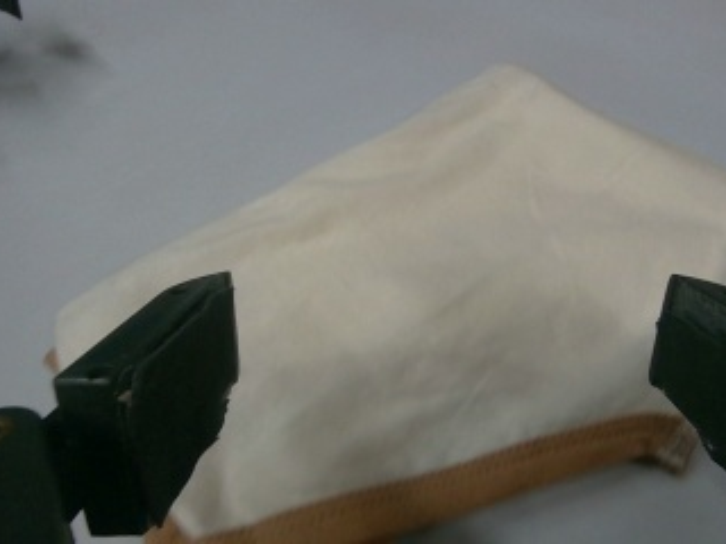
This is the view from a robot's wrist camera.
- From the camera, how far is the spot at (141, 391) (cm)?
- Somewhere near 6.5 centimeters.
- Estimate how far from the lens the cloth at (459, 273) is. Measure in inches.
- Looks like 7.1 inches.
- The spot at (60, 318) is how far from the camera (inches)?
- 7.8 inches, roughly.
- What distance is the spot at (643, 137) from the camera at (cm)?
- Maybe 21.2 centimeters.
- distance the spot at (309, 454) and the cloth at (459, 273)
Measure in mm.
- Best guess: 81 millimeters.
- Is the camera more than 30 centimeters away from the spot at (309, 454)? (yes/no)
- No
